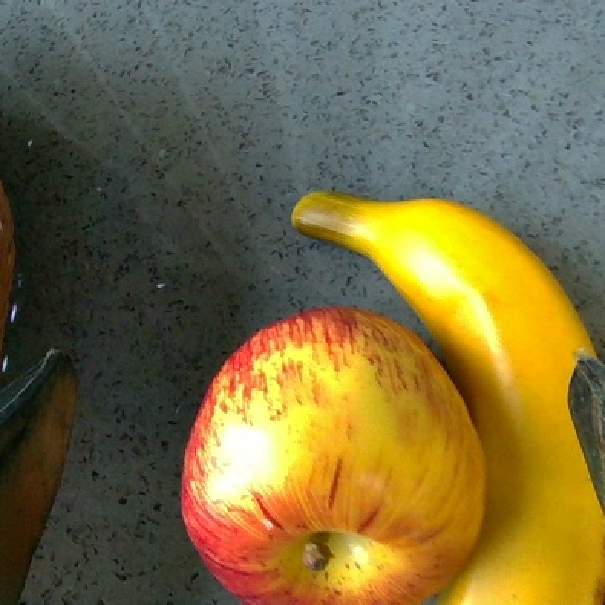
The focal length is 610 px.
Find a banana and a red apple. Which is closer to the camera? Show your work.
Banana: at (506, 328), depth ~ 16.5 cm
Red apple: at (333, 475), depth ~ 12.3 cm
Compare the depths: 12.3 < 16.5
Closer to the camera: red apple
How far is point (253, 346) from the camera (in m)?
0.15
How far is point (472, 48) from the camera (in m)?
0.23
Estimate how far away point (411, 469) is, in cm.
12.5
